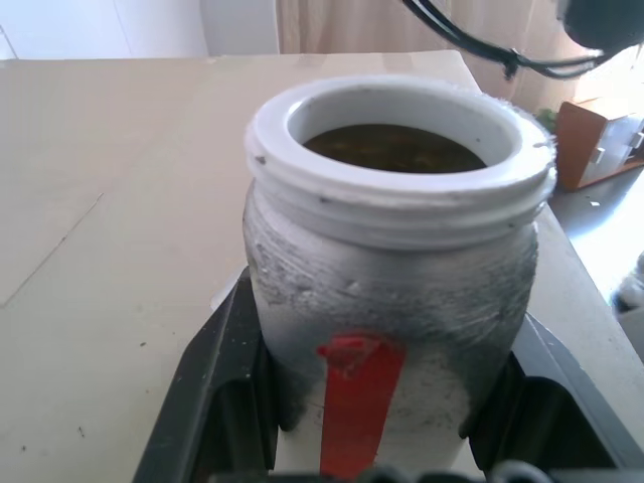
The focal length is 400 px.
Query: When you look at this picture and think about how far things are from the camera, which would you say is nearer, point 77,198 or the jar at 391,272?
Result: Should be the jar at 391,272.
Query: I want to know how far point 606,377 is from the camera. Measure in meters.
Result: It's about 0.153 meters away.
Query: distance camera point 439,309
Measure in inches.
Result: Roughly 2.1 inches.
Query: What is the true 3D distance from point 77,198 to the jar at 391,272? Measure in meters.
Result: Around 0.331 meters, point to point.
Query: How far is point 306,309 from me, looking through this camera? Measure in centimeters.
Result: 5.6 centimeters from the camera.
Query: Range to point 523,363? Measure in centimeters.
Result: Estimated at 6.2 centimeters.
